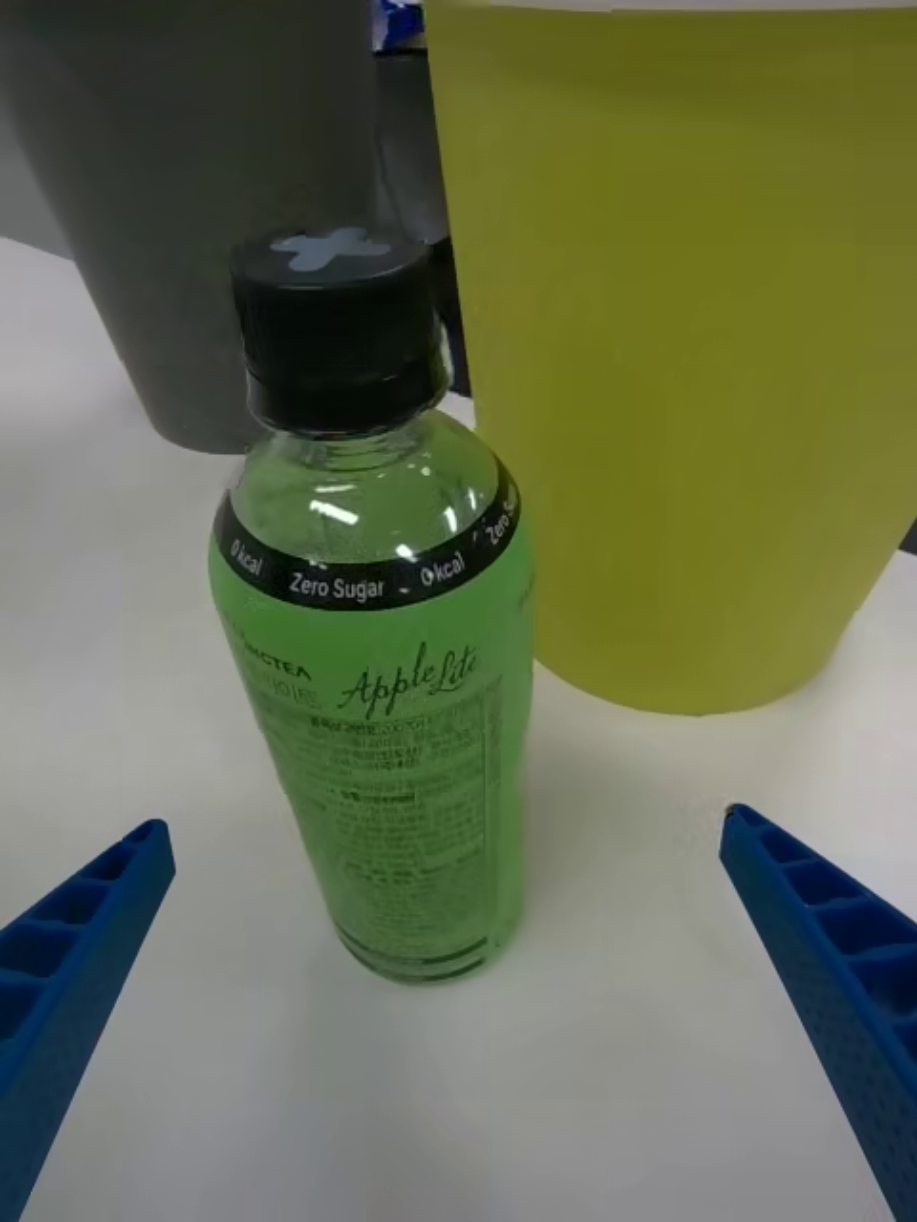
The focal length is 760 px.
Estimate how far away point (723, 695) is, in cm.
29.1
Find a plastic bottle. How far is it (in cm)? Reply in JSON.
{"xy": [375, 688], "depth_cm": 13.0}
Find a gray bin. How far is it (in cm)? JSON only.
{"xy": [172, 210], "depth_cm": 35.2}
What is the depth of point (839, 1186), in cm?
19.0
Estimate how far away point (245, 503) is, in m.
0.127
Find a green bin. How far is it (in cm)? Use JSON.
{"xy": [690, 346], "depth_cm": 18.7}
